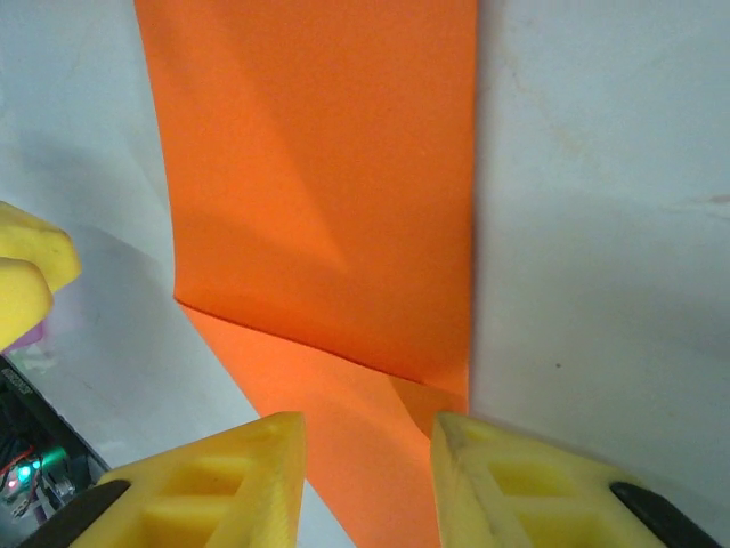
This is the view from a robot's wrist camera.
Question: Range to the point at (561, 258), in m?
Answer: Around 0.080 m.

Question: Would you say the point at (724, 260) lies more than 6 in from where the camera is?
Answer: No.

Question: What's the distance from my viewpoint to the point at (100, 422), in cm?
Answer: Around 26.1 cm.

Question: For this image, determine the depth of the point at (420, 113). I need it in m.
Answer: Around 0.089 m.

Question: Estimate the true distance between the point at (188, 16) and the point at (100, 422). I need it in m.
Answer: Around 0.237 m.

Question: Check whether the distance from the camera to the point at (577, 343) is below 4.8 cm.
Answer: No.

